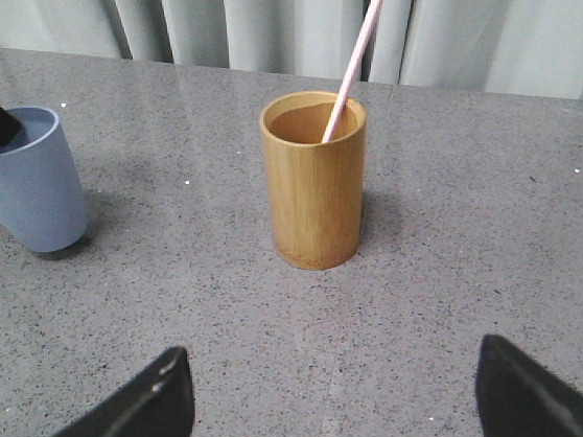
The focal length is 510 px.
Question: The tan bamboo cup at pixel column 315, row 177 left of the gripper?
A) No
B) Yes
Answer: B) Yes

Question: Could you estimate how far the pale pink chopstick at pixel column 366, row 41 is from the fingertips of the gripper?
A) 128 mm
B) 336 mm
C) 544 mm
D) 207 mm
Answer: B) 336 mm

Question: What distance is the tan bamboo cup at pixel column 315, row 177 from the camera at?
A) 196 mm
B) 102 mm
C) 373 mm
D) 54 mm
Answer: C) 373 mm

